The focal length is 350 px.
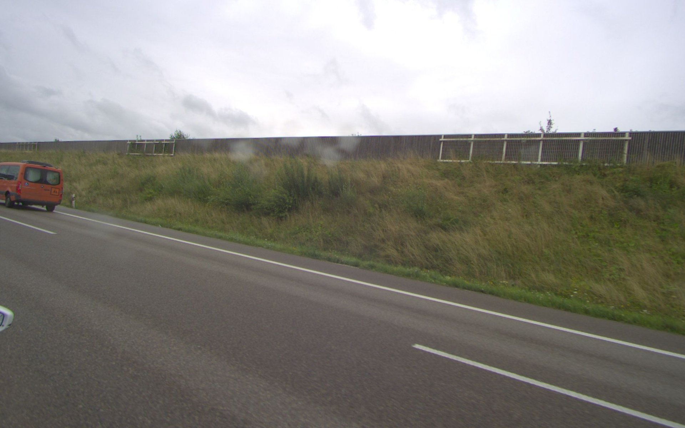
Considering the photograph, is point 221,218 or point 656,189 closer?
point 656,189

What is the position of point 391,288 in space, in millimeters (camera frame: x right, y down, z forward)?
(1273, 1666, 9440)

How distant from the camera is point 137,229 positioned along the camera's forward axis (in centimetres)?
1671

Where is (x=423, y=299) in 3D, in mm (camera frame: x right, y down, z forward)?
(1900, 1748, 8416)

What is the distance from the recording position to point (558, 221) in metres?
16.2

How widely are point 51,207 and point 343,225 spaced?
15.8 metres

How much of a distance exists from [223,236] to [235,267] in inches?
393

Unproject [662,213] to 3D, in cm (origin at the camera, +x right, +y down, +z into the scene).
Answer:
(1349, -41, 1492)

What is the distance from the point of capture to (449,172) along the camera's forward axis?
888 inches

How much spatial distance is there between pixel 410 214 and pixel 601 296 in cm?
902

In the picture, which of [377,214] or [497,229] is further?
[377,214]

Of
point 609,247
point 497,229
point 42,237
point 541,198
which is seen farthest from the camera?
point 541,198

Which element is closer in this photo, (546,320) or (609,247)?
(546,320)

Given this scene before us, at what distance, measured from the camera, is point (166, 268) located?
7.85m

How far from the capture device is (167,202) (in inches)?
1087

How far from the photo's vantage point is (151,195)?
28870mm

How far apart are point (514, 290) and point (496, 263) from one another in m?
3.44

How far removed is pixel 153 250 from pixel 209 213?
47.1ft

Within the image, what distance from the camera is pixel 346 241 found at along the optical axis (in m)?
17.9

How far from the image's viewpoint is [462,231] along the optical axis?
1695 centimetres

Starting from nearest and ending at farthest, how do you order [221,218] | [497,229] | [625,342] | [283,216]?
[625,342]
[497,229]
[283,216]
[221,218]

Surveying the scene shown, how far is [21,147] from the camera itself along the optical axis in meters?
68.1

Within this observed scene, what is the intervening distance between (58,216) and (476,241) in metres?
20.2
